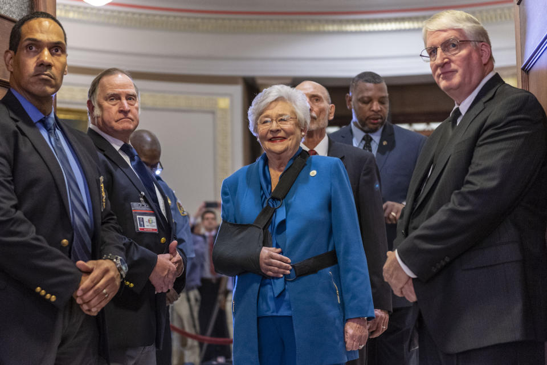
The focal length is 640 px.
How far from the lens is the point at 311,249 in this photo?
224 cm

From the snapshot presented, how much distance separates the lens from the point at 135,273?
7.69 ft

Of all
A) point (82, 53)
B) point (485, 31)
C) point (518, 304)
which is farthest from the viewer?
point (82, 53)

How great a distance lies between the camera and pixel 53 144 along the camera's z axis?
2104 millimetres

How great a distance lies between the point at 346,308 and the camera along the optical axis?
87.1 inches

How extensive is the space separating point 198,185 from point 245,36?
2.00 metres

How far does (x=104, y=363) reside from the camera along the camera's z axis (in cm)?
214

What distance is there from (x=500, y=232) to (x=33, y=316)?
55.3 inches

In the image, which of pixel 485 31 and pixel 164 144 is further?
pixel 164 144

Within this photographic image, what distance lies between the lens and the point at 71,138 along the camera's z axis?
2209 mm

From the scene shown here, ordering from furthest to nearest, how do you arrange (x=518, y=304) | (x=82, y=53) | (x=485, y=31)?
(x=82, y=53) → (x=485, y=31) → (x=518, y=304)

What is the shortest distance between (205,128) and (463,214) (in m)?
6.37

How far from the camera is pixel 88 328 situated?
204 centimetres

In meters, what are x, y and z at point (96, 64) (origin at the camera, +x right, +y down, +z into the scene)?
(-2.09, -1.38, 7.55)

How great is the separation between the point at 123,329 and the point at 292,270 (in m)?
0.68

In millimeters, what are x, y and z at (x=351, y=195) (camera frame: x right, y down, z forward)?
(288, 47, 2357)

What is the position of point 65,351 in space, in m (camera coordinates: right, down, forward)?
(-0.63, 0.51, 1.96)

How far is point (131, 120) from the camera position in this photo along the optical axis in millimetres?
2816

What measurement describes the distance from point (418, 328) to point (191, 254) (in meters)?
2.25

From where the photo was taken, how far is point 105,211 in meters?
2.27

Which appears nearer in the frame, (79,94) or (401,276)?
(401,276)

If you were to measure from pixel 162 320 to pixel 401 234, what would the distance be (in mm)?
1010

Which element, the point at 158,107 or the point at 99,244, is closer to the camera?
the point at 99,244
